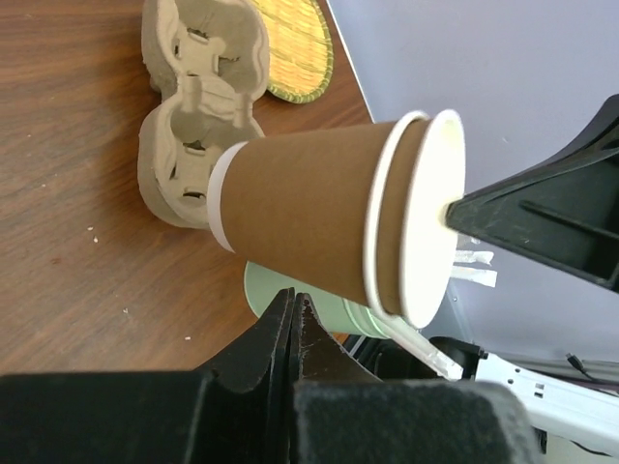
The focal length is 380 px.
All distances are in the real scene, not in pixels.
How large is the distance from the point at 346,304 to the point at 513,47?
1.483 feet

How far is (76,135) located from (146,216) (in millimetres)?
83

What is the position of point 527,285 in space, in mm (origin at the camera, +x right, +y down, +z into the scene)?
(391, 93, 691)

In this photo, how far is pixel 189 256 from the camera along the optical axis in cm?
36.4

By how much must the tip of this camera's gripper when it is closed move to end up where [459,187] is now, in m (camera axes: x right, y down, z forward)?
(0.082, -0.049, 0.043)

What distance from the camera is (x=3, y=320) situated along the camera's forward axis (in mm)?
258

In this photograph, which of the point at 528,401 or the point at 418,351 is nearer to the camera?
the point at 418,351

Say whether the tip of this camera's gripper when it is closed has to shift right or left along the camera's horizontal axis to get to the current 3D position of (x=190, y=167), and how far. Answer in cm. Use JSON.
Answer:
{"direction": "left", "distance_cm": 10.4}

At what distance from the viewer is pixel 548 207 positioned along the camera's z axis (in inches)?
7.12

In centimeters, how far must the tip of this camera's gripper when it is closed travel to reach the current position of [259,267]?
25.3

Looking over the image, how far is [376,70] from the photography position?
25.22 inches

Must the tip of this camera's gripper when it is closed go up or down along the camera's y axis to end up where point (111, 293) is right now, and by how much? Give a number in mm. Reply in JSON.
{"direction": "down", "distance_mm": 24}

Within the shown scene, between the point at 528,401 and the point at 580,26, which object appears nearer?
the point at 528,401

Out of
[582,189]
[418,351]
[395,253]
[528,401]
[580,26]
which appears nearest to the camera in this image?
[395,253]

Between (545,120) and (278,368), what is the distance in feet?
1.992

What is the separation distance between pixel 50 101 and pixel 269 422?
33.0 centimetres

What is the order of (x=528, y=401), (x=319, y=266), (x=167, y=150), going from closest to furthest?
(x=319, y=266), (x=167, y=150), (x=528, y=401)

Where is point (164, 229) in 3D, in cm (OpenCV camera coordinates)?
(-14.0, -0.5, 34.9)

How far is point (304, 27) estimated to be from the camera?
0.499 m

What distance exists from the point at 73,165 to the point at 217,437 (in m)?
0.323

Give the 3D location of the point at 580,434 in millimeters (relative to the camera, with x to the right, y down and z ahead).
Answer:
(278, 210, 392)

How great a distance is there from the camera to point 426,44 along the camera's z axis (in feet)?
1.897

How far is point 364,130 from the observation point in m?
0.149

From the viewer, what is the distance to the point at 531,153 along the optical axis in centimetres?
57.3

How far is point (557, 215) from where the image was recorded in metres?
0.179

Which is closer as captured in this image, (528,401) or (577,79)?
(528,401)

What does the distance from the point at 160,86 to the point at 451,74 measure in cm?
45.2
